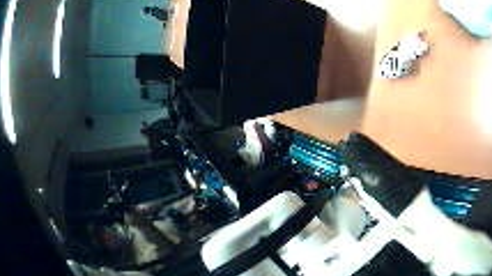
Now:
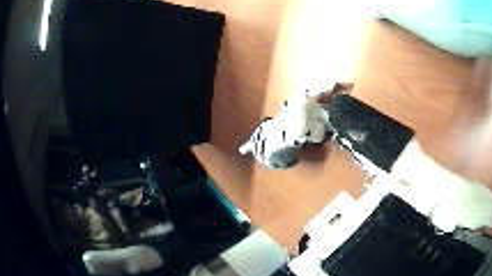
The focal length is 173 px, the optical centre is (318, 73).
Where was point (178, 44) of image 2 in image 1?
[307, 26]
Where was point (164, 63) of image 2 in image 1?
[300, 37]
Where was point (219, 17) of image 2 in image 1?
[324, 10]
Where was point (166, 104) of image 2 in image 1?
[298, 68]
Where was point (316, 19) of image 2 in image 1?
[401, 5]
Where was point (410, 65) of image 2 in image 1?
[448, 18]
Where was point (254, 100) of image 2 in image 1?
[366, 54]
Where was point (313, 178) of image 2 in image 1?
[414, 83]
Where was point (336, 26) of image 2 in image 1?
[413, 7]
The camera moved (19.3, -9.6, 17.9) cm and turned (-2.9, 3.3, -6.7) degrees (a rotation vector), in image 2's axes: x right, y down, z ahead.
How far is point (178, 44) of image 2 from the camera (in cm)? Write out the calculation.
Same point in image 1: (307, 26)
Lens distortion: too large to triangulate
Depth ≈ 23.3 cm
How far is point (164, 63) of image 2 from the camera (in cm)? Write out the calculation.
Same point in image 1: (300, 37)
Lens distortion: too large to triangulate
Depth ≈ 22.0 cm
